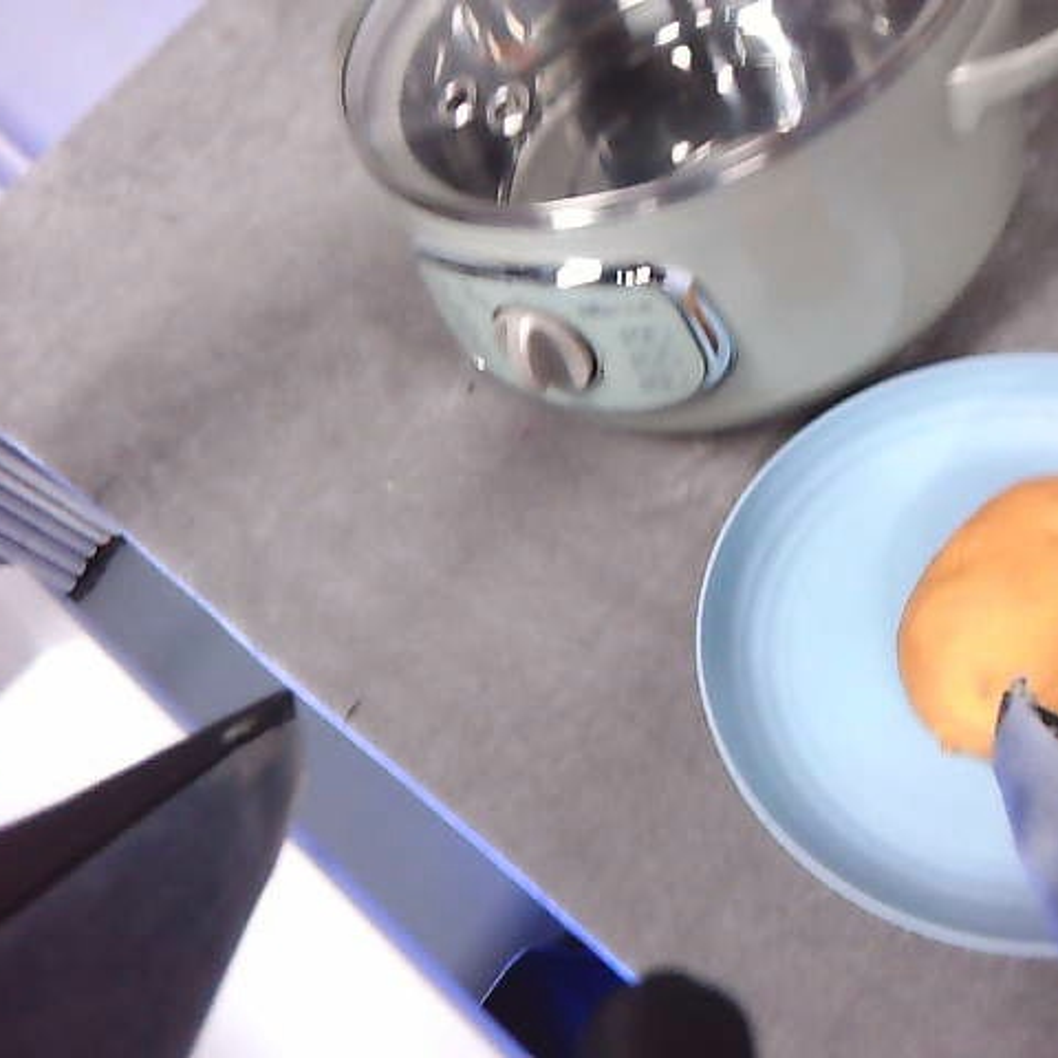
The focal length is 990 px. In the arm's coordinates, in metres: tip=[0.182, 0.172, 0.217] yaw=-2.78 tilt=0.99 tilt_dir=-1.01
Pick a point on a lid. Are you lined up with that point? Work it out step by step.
Lid: at (499, 111)
Spot straight below the gripper: (840, 980)
Error right in the picture ≈ -0.097 m
Error up in the picture ≈ 0.320 m
Picture right, in the arm's axes = (cos(yaw), sin(yaw)) = (cos(-2.78), sin(-2.78)) = (-0.935, -0.354)
Picture up, in the arm's axes = (-sin(yaw), cos(yaw)) = (0.354, -0.935)
Move = error right × picture right + error up × picture up = -0.097 × (-0.935, -0.354) + 0.320 × (0.354, -0.935) = (0.204, -0.265) m
New position = tip + move = (0.182, 0.172) + (0.204, -0.265) = (0.386, -0.093) m
Length of the move = √(0.204² + (-0.265)²) = 0.334 m
Lined up (within 0.02 m)? 0.334 ≥ 0.02, so no
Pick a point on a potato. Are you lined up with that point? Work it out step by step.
Potato: at (1034, 594)
Spot straight below the gripper: (840, 980)
Error right in the picture ≈ 0.070 m
Error up in the picture ≈ 0.084 m
Picture right, in the arm's axes = (cos(yaw), sin(yaw)) = (cos(-2.78), sin(-2.78)) = (-0.935, -0.354)
Picture up, in the arm's axes = (-sin(yaw), cos(yaw)) = (0.354, -0.935)
Move = error right × picture right + error up × picture up = 0.070 × (-0.935, -0.354) + 0.084 × (0.354, -0.935) = (-0.036, -0.103) m
New position = tip + move = (0.182, 0.172) + (-0.036, -0.103) = (0.146, 0.069) m
Length of the move = √((-0.036)² + (-0.103)²) = 0.109 m
Lined up (within 0.02 m)? 0.109 ≥ 0.02, so no
